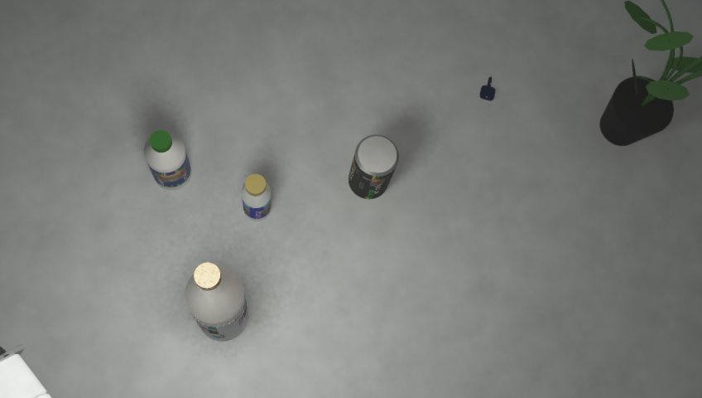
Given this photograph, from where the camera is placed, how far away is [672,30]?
1.12 m

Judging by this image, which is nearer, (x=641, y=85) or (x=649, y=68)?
(x=641, y=85)

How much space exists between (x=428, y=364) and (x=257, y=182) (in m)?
0.38

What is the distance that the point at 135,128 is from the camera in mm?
1275

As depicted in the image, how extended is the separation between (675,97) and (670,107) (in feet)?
0.34

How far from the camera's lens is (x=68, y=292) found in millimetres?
1188

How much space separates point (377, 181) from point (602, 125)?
1.405 ft

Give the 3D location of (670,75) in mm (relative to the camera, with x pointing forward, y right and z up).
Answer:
(1165, 472, 183)

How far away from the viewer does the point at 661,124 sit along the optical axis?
4.142ft

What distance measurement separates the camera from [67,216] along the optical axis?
1222 millimetres

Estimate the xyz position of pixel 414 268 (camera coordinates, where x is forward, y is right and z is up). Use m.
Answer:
(1.249, 0.100, -0.110)

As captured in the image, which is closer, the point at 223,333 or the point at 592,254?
the point at 223,333

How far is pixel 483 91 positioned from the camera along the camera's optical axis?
1.35 m

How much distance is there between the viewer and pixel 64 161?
124.8 cm

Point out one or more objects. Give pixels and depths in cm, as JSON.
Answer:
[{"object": "bottle", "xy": [256, 198], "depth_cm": 115.3}]

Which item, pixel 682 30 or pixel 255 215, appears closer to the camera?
pixel 255 215

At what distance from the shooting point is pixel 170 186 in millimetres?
1233

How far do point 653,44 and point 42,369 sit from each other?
98.3 cm
